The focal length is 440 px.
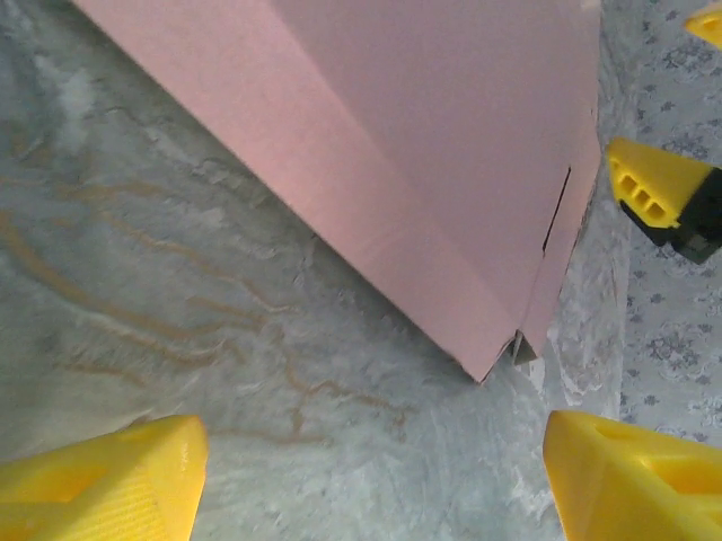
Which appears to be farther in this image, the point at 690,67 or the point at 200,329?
the point at 690,67

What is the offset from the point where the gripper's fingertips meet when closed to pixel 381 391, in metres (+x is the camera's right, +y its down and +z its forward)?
(0.004, 0.008, 0.064)

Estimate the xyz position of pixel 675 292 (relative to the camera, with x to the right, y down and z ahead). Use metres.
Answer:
(0.346, 0.024, 0.490)

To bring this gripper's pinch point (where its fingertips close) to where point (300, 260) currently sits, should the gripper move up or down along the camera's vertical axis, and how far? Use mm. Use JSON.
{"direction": "up", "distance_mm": 38}

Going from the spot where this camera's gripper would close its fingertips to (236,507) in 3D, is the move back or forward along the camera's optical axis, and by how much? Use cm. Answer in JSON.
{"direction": "forward", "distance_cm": 2.1}

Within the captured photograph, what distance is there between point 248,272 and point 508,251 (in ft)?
0.371

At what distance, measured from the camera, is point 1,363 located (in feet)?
0.256

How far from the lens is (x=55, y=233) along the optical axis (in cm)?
8.3

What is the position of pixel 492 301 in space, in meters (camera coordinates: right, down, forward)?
(0.051, 0.012, 0.178)

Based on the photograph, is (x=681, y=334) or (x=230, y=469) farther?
(x=681, y=334)

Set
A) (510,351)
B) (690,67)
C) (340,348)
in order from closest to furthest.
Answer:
(340,348)
(510,351)
(690,67)

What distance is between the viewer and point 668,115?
1.717ft

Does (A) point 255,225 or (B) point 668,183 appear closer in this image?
(A) point 255,225

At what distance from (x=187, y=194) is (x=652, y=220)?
0.268 metres

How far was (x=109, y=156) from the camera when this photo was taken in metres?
0.090

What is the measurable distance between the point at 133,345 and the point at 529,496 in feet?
0.841

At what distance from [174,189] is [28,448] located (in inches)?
2.28

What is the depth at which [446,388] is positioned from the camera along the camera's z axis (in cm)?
19.0

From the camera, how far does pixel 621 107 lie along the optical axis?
1.305ft

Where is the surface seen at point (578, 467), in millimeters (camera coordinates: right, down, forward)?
(38, 35, 79)

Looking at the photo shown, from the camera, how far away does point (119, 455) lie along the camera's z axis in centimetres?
7.2

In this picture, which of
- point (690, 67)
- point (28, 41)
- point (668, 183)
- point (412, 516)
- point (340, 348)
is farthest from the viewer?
point (690, 67)

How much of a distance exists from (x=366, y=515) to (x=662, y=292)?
19.12 inches

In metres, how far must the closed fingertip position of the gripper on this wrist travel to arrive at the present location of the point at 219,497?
0.048

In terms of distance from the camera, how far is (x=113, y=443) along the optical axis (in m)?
0.076

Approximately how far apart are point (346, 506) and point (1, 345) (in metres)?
0.111

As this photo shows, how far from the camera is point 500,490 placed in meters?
0.233
